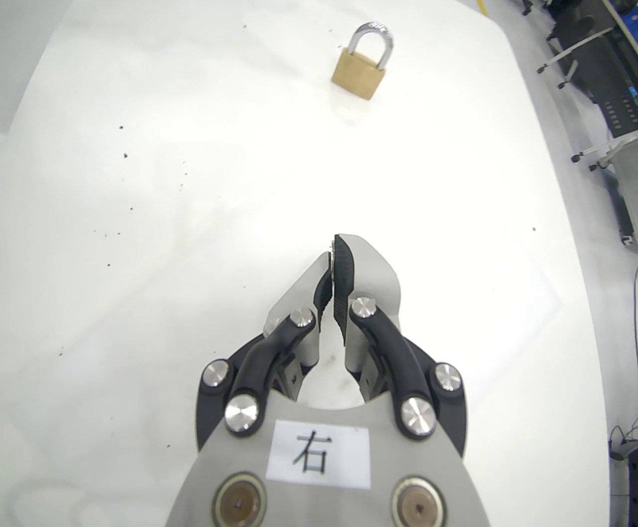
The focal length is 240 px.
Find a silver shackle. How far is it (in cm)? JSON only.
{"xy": [377, 28], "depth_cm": 18.7}
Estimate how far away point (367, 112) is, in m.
0.243
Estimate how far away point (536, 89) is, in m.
2.124
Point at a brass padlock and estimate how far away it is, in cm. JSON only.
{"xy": [357, 74], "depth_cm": 22.6}
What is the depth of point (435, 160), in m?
0.257
